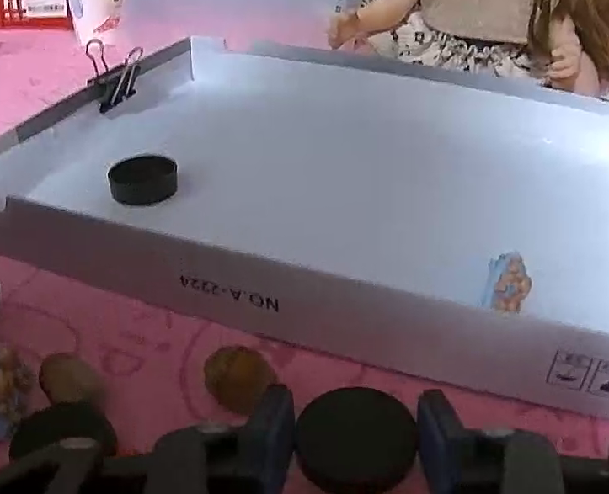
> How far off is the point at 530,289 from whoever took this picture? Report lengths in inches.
Estimated at 9.5 in.
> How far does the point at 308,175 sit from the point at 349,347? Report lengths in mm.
It's about 130 mm.
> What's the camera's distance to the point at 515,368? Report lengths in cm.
I'd say 18.6 cm.
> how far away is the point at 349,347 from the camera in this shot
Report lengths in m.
I'd say 0.206 m.
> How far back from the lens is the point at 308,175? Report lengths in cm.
Approximately 31.5 cm.
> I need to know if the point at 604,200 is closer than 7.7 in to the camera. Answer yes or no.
no
